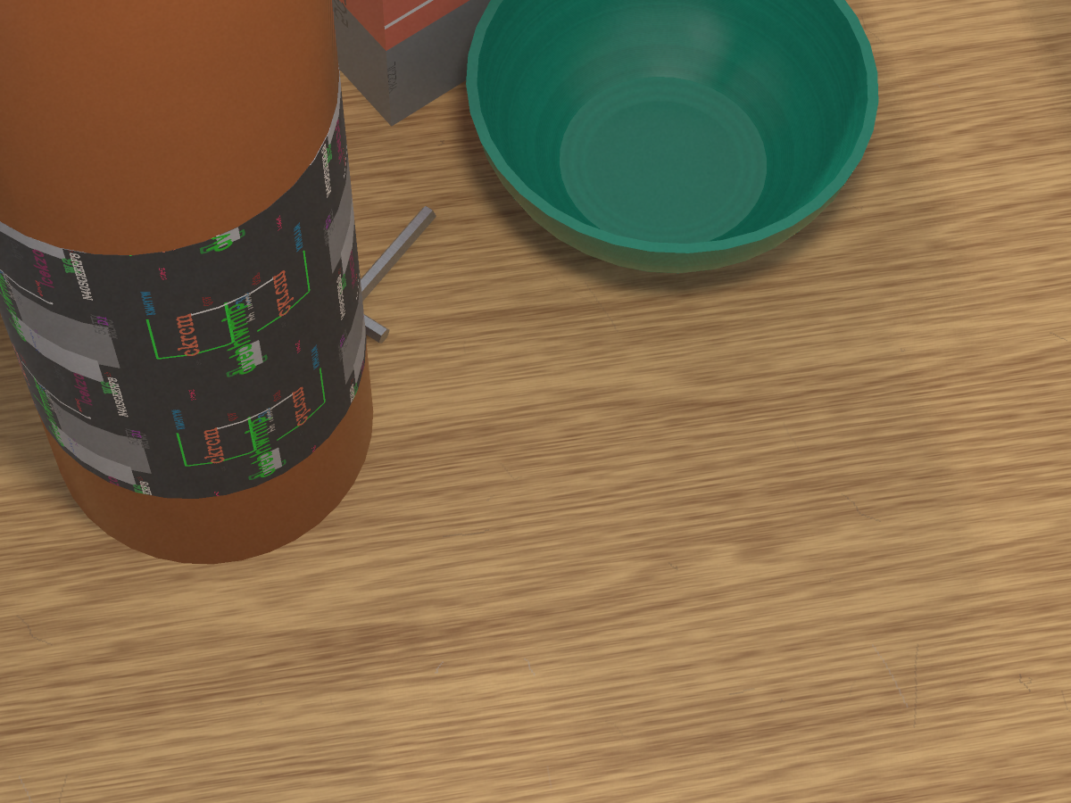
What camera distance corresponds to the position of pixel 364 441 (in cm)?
61.9

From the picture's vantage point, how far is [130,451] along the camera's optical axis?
555 mm

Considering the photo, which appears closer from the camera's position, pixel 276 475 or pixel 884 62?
pixel 276 475

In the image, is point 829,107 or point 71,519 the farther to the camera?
point 829,107

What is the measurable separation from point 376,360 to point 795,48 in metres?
0.153

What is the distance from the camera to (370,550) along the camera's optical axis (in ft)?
2.011

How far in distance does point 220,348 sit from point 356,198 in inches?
6.32

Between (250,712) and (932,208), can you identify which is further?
(932,208)

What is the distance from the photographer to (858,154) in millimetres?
622

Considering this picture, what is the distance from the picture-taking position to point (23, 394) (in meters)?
0.634

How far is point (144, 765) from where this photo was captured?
58.3 cm

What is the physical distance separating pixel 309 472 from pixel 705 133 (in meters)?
0.169

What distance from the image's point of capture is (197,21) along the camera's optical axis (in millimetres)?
417

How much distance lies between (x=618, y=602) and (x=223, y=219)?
18.4 centimetres

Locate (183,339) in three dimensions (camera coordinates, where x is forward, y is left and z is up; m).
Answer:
(0.507, 0.078, 0.014)

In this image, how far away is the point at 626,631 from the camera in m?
0.603

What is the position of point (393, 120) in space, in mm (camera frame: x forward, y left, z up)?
(676, 42, 83)
